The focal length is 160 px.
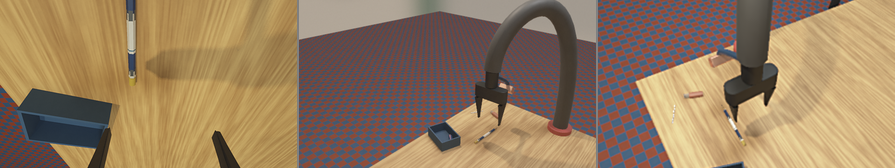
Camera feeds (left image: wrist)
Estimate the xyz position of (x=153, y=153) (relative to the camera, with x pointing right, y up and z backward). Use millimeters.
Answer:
(12, -161, -369)

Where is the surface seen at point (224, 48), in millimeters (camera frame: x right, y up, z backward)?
(88, 42, -186)

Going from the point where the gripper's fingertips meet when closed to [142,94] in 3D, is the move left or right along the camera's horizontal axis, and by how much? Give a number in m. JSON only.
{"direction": "left", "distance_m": 0.020}

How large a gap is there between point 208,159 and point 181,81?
0.280m

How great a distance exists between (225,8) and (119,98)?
17.3 cm

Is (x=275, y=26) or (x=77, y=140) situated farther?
(x=77, y=140)

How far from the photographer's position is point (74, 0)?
0.148m

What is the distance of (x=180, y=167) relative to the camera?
1.395 ft

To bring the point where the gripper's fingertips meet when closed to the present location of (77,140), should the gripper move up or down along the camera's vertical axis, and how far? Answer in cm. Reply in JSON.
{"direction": "down", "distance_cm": 5.3}

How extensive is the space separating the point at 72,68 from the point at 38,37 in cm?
4.7

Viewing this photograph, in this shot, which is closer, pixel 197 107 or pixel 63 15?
pixel 63 15

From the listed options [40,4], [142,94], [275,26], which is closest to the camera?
[40,4]

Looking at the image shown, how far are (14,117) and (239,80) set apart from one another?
1979 mm

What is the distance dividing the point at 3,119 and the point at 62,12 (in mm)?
1993

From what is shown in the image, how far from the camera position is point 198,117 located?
0.277 m

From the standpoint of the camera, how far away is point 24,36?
17.0cm

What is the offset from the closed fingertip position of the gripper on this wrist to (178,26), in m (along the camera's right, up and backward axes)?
(0.021, 0.098, -0.041)

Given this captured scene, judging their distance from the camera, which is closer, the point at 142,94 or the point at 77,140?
the point at 142,94

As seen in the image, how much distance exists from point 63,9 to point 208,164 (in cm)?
45.2

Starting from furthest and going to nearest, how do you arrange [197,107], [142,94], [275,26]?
[197,107]
[142,94]
[275,26]

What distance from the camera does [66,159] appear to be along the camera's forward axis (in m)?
0.376

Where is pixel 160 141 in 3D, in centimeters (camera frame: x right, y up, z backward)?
(2.5, -11.7, -32.9)

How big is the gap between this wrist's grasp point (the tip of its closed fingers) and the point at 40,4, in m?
0.159

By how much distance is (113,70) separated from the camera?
0.204 m

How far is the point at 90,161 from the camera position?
1.261 ft

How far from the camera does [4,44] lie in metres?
0.175

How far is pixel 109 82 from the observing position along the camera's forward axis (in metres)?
0.218
